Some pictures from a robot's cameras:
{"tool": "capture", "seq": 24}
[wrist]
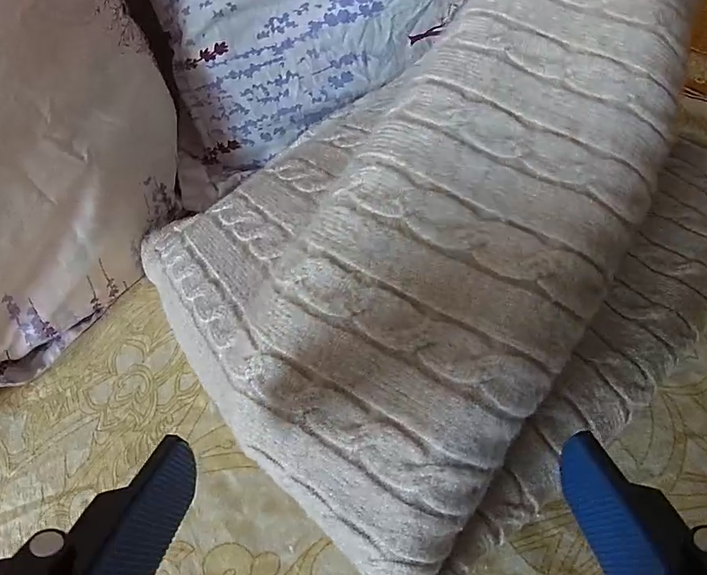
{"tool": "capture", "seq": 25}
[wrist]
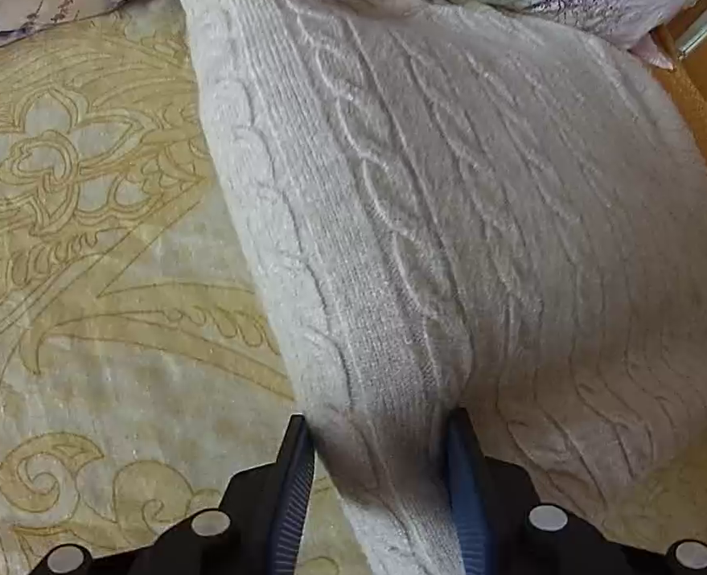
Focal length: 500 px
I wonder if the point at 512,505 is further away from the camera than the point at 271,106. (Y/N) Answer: N.
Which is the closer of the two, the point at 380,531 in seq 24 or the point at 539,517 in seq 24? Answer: point at 380,531 in seq 24
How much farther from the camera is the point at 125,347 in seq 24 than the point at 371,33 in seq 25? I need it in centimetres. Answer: 11.3
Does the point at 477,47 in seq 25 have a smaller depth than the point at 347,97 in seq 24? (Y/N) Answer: Y.
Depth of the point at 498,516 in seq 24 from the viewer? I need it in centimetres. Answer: 12.2
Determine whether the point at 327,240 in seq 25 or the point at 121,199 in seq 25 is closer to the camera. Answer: point at 327,240 in seq 25
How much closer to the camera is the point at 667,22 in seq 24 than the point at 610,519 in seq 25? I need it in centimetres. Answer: 4.6
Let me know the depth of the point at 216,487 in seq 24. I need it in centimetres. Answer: 17.3
